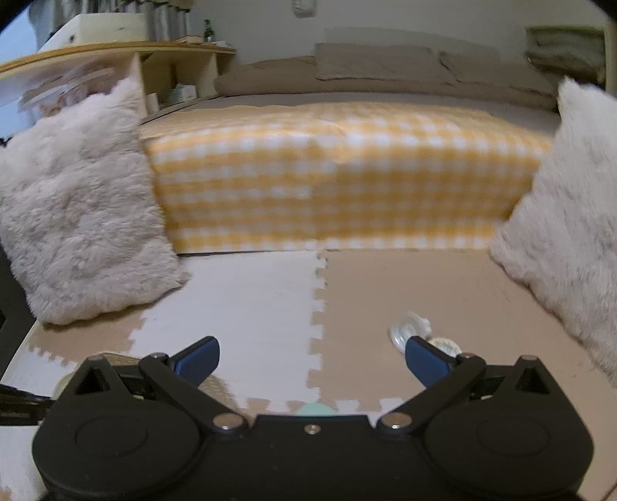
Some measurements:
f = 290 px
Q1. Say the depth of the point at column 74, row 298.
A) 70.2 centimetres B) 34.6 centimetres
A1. B) 34.6 centimetres

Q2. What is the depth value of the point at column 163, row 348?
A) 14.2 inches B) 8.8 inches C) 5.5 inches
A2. A) 14.2 inches

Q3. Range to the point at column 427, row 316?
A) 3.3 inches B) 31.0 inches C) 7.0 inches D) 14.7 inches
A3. D) 14.7 inches

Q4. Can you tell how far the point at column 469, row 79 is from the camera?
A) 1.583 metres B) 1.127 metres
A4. B) 1.127 metres

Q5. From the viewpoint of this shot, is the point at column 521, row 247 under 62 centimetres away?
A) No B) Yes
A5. B) Yes

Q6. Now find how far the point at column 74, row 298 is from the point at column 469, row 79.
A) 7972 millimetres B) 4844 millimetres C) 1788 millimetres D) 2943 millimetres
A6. C) 1788 millimetres

